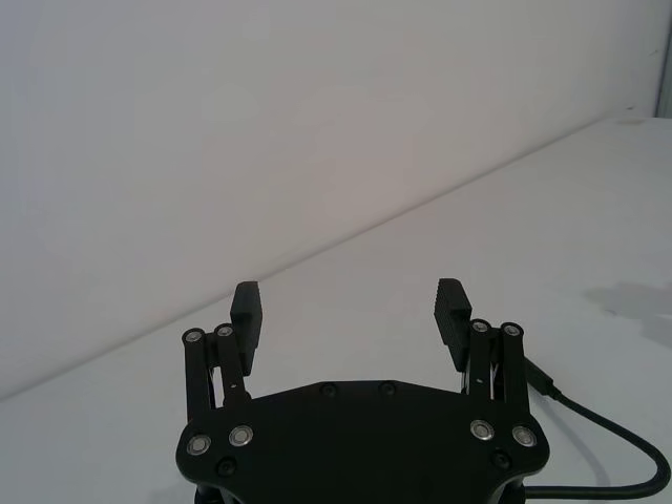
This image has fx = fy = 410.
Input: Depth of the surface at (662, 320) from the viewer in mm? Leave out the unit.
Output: 319
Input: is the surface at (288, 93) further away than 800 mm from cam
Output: no
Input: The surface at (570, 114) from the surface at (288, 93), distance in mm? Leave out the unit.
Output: 538
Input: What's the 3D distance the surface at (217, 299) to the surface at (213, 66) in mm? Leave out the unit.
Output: 239
